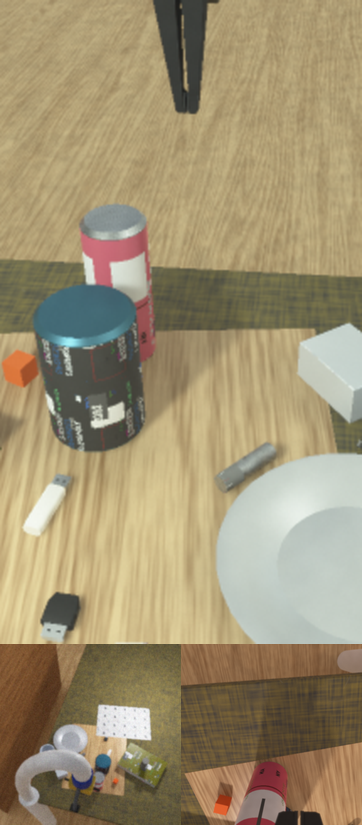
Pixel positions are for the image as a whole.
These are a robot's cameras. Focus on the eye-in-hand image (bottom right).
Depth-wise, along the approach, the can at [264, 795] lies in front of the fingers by 10.3cm.
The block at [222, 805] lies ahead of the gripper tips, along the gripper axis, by 16.1cm.
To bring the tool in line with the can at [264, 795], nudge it left.
